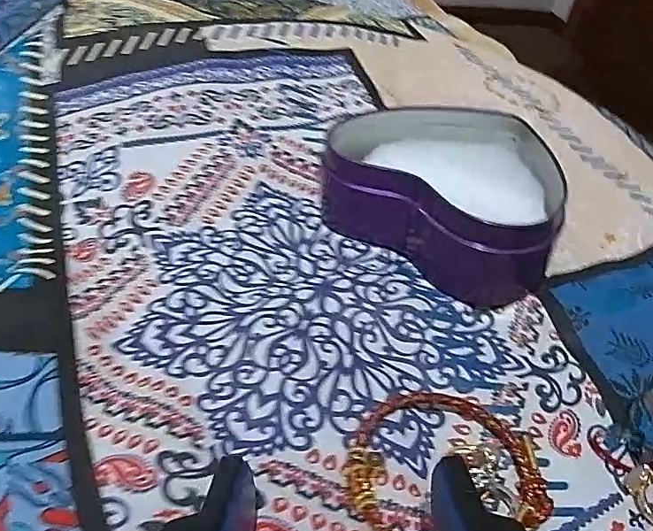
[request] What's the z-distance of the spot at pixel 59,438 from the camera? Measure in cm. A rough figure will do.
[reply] Looks like 12 centimetres.
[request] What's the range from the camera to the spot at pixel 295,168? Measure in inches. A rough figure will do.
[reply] It's 10 inches away.
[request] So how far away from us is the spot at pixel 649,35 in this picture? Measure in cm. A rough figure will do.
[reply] The depth is 157 centimetres.
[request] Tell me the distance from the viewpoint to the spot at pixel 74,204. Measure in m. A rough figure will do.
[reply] Somewhere near 0.21 metres.
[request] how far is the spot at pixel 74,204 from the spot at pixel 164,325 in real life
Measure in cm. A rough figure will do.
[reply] They're about 8 centimetres apart.
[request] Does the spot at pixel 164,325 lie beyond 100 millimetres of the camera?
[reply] yes
